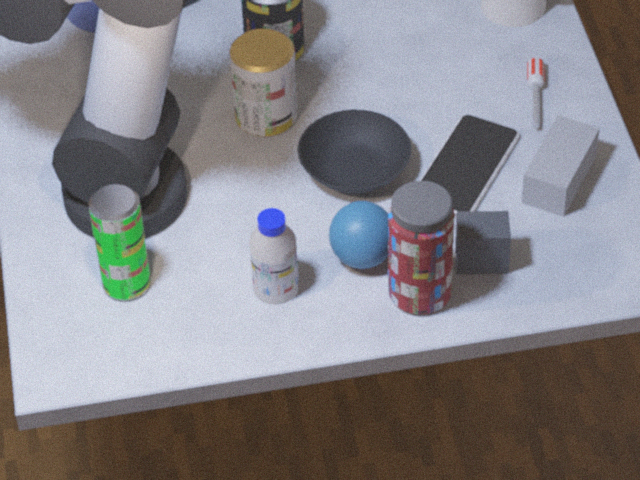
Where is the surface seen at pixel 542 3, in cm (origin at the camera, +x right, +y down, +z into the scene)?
(27.6, -29.3, 230.5)

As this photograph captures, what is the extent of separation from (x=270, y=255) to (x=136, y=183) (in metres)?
0.174

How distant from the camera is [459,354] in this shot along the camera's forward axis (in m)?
1.985

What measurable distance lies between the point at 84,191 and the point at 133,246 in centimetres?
12.0

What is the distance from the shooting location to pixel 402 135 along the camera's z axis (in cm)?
214.4

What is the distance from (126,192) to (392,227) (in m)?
0.281

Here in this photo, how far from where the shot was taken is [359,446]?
3.009 metres

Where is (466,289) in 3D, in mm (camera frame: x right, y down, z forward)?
(159, 54, 2023)

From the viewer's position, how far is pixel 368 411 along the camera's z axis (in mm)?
3056

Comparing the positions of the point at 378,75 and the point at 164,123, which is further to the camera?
the point at 378,75

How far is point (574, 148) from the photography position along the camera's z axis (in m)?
2.100

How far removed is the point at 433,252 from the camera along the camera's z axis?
1.923 meters

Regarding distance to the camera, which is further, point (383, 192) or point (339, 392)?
point (339, 392)

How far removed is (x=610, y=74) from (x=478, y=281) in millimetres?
1645

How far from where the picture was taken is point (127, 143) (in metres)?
1.991

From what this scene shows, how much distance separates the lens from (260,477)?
2.973 metres

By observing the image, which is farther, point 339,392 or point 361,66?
point 339,392
